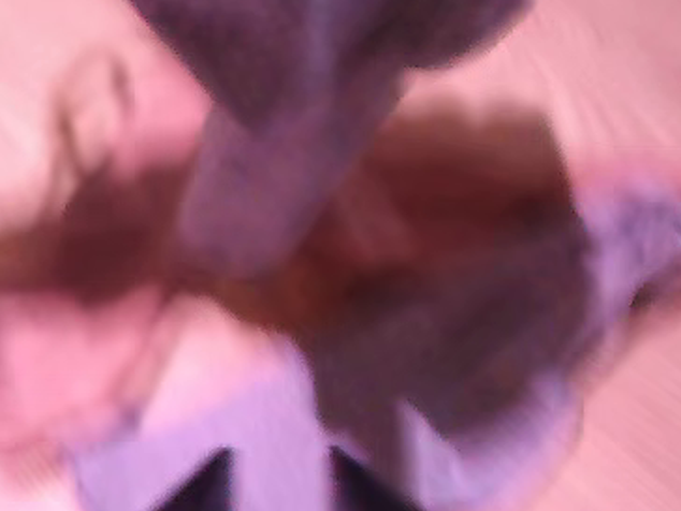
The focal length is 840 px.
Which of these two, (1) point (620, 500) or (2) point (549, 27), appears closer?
(1) point (620, 500)

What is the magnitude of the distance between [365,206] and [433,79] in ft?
0.253

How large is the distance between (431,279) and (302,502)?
0.320ft

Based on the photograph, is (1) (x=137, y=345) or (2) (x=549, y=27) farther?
(2) (x=549, y=27)

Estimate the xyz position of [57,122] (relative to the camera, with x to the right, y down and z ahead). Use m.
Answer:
(-0.131, -0.061, 0.385)

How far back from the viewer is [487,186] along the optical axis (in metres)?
0.356

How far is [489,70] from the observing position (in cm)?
39.2

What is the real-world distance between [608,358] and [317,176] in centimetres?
13.7

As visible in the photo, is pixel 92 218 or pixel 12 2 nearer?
pixel 92 218

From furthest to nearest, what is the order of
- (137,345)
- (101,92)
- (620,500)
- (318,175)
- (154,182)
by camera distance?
(101,92) > (154,182) > (137,345) > (620,500) > (318,175)

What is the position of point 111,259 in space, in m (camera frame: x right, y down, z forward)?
(-0.091, 0.001, 0.331)

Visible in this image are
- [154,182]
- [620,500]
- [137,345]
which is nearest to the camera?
[620,500]

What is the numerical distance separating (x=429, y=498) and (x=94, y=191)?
0.187 meters

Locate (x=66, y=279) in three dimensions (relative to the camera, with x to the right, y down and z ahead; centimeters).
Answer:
(-10.8, 0.9, 32.5)

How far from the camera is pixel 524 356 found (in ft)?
1.003

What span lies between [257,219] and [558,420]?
127mm

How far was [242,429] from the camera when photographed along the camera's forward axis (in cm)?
30.0

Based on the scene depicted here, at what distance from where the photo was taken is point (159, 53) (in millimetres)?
405

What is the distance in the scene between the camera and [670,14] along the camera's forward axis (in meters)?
0.406

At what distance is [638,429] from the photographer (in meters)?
0.299

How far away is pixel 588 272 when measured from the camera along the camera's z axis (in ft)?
1.018

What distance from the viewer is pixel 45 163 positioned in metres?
0.373

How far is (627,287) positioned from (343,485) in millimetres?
216
